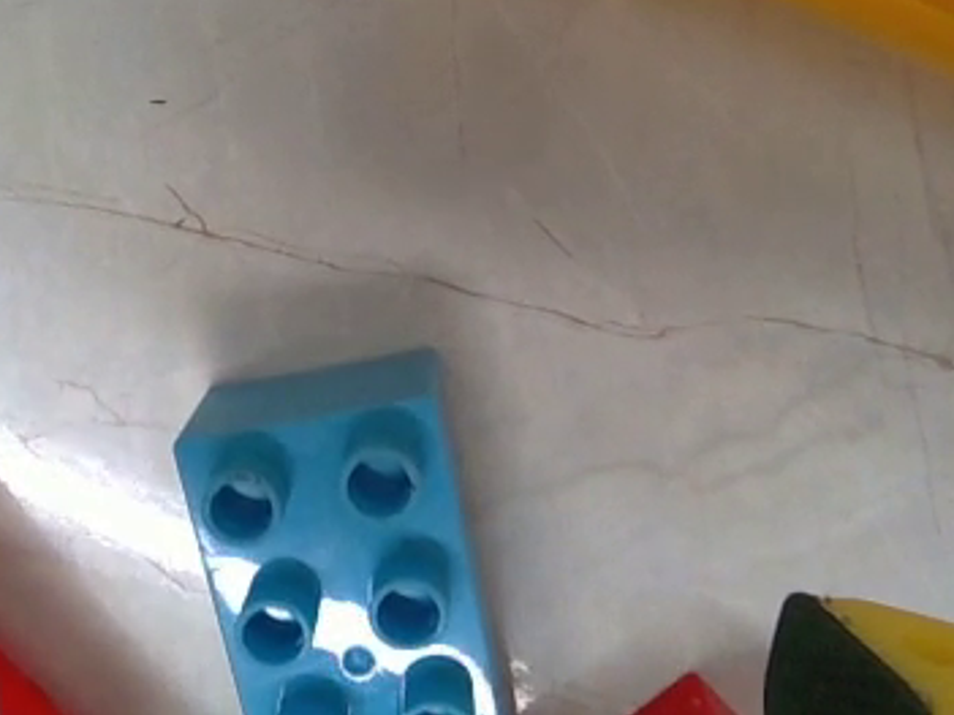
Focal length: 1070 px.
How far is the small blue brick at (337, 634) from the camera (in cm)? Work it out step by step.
True size ≈ 3.0 cm
Edges: (229, 657), (480, 605)
Size in the image = √((480 − 229)² + (657 − 605)²) = 256 px
Distance from the camera = focal length × true size ÷ size in the image = 1070 × 3.0 ÷ 256 = 12.5 cm
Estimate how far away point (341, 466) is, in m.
0.121
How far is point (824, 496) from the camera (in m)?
0.140
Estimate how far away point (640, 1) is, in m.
0.129
